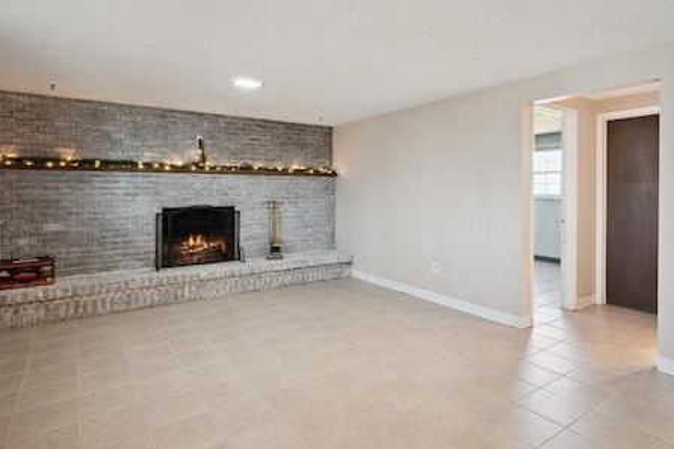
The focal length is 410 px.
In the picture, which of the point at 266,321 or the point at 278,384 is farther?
the point at 266,321

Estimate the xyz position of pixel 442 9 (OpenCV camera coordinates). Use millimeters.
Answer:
(630, -1290, 2379)

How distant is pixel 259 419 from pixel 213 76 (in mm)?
2957

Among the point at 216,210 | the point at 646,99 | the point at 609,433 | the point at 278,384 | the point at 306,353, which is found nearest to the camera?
the point at 609,433

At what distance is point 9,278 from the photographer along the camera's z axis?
13.9ft

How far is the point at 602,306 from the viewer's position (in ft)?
16.3

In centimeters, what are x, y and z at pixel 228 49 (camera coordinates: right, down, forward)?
(-83, -136, 309)

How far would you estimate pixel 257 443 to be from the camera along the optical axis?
2337mm

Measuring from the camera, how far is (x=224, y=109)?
545cm

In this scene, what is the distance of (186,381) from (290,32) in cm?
257

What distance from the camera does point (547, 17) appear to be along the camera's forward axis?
247 centimetres

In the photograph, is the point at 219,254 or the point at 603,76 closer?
the point at 603,76

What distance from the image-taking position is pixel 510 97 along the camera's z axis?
4046 millimetres

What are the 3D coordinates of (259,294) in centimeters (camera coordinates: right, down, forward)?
(-102, 89, 552)

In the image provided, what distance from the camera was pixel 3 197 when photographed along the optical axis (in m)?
4.51

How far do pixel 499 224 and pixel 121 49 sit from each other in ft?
12.4

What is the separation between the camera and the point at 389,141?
567cm

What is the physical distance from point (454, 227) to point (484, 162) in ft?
2.77

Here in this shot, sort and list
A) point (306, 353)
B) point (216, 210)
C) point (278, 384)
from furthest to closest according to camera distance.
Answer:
point (216, 210)
point (306, 353)
point (278, 384)

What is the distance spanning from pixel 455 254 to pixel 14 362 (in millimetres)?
4227

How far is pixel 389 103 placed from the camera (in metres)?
5.03

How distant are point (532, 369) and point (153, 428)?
2.65 metres

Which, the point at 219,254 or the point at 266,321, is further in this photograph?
the point at 219,254
